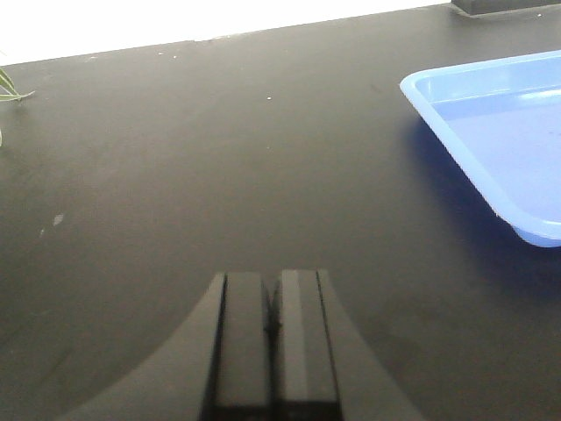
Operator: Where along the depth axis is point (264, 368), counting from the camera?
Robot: It's about 0.079 m away.
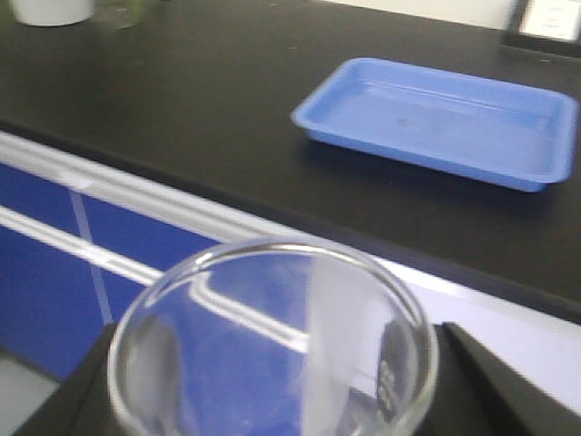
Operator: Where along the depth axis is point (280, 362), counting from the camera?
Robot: It's about 0.128 m away.
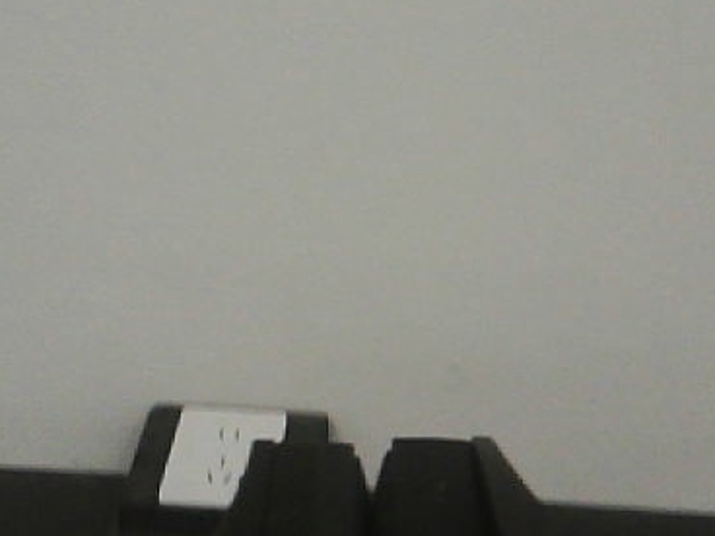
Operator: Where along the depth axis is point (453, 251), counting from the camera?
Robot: It's about 0.760 m away.
